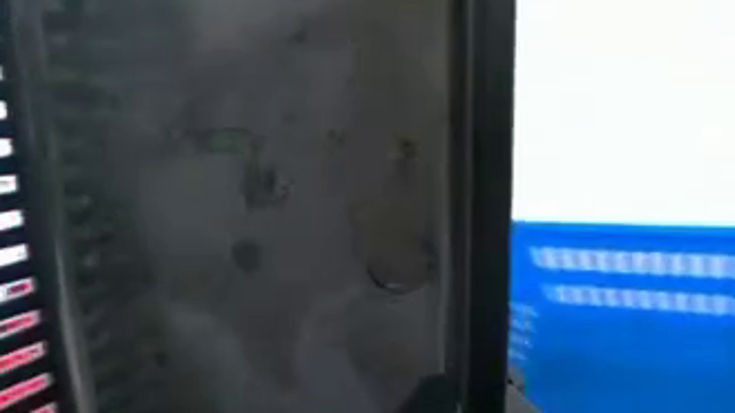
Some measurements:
Is pixel (x=356, y=282) nearer to the camera than pixel (x=702, y=260), or the other way round?
pixel (x=356, y=282)
Which of pixel (x=117, y=1) or pixel (x=731, y=320) is the shorter distance from the camera?
pixel (x=117, y=1)
Looking at this photo, what's the depth of pixel (x=14, y=257) in inches?
7.2
